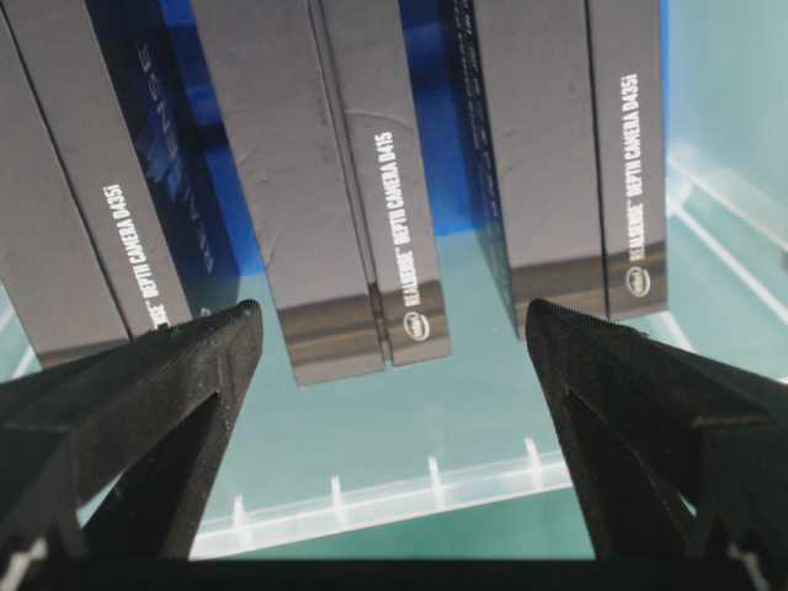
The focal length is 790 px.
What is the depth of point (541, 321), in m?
0.155
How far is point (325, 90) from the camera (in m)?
0.224
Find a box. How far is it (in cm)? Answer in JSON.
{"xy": [624, 27], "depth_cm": 22.1}
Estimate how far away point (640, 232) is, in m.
0.254
